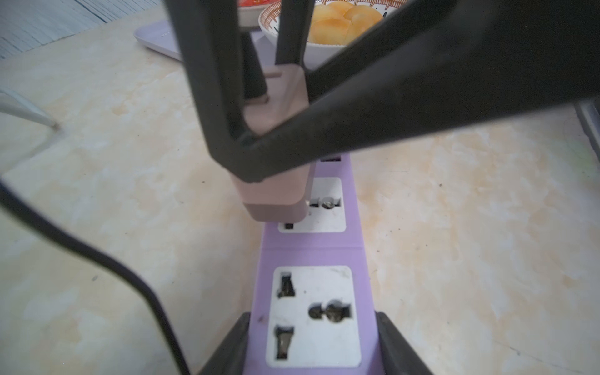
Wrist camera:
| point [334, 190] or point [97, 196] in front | Point [334, 190]. |
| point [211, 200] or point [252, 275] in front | Point [252, 275]. |
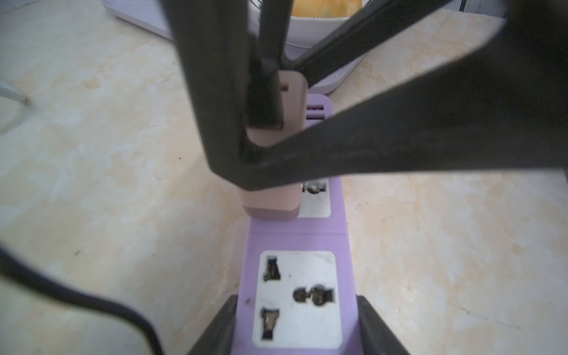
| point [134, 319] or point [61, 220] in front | Point [134, 319]. |
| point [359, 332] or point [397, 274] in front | Point [359, 332]. |
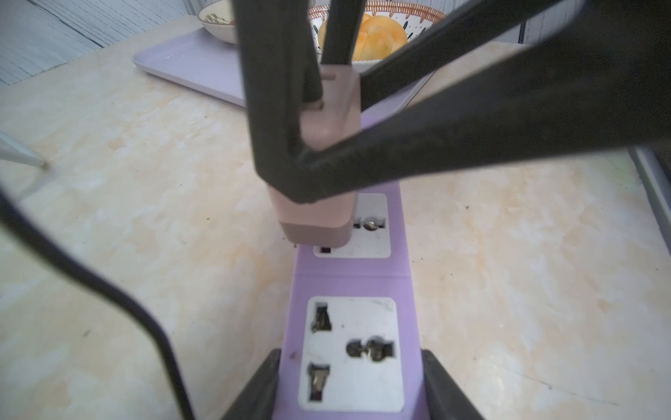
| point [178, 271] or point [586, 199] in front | Point [178, 271]. |
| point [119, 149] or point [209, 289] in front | Point [209, 289]. |
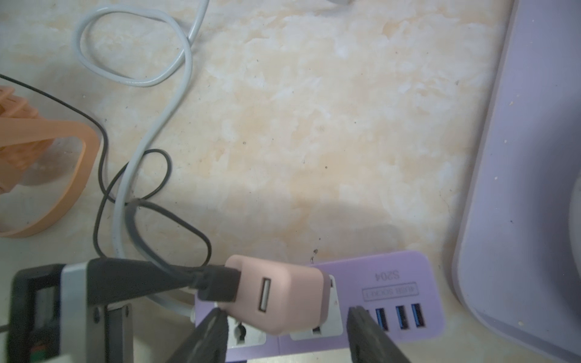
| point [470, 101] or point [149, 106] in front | Point [470, 101]. |
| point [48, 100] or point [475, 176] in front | Point [475, 176]. |
